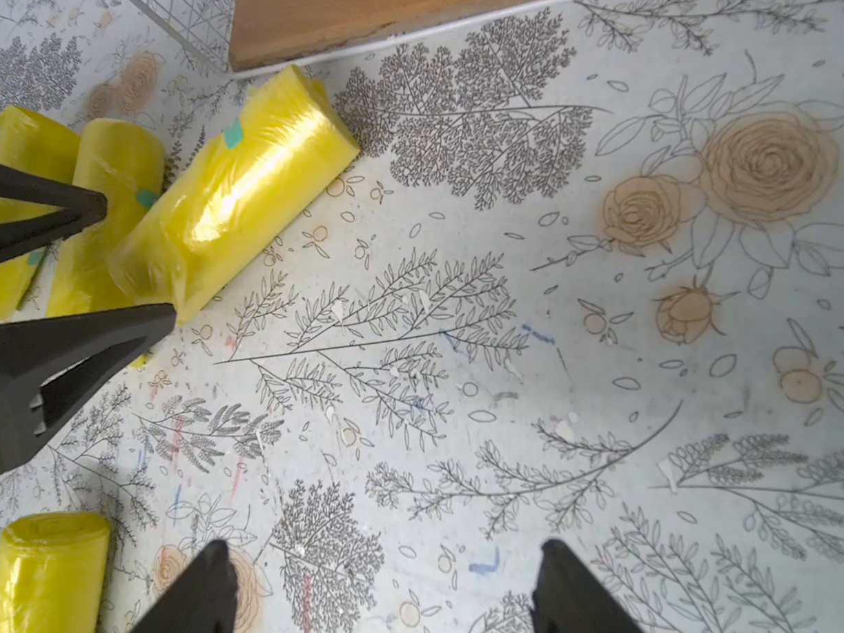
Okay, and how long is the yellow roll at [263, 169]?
In the real world, the longest dimension of the yellow roll at [263, 169] is about 5.2 in.
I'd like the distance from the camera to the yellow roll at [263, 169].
The estimated depth of the yellow roll at [263, 169] from the camera is 8.2 in.
